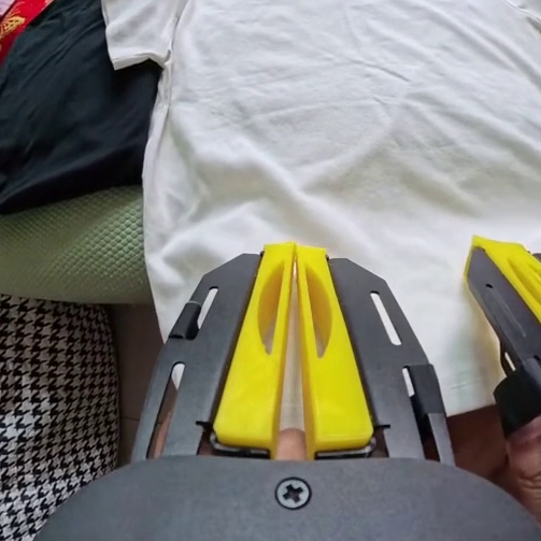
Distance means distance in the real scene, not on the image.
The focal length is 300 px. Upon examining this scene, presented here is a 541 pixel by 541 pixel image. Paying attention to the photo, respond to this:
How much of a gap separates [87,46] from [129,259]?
27.8 cm

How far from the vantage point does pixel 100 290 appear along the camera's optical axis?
311 mm

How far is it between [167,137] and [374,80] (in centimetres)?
21.0

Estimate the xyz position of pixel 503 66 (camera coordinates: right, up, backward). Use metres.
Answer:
(0.248, 0.223, -0.218)

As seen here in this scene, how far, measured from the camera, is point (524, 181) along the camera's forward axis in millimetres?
197

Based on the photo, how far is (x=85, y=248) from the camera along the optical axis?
29.1cm

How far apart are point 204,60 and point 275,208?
20.8 cm

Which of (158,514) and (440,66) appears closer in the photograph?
(158,514)

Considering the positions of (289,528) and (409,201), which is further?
(409,201)

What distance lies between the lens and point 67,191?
0.27m

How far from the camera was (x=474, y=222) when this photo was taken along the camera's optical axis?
20.6 cm

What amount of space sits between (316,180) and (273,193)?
3.6 centimetres

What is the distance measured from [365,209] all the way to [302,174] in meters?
0.06

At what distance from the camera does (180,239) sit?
25.9cm

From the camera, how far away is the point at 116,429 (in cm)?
67.4

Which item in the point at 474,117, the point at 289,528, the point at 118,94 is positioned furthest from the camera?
the point at 118,94

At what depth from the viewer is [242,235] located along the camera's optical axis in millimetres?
237

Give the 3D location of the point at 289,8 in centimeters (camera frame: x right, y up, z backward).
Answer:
(1.6, 32.4, -28.9)

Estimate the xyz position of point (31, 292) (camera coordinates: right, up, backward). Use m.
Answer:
(-0.318, -0.029, -0.332)

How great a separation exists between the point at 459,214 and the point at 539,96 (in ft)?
0.61

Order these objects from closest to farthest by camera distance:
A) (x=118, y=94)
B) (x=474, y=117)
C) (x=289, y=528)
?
1. (x=289, y=528)
2. (x=474, y=117)
3. (x=118, y=94)

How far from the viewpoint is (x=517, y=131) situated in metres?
0.20

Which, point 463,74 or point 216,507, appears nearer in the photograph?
point 216,507
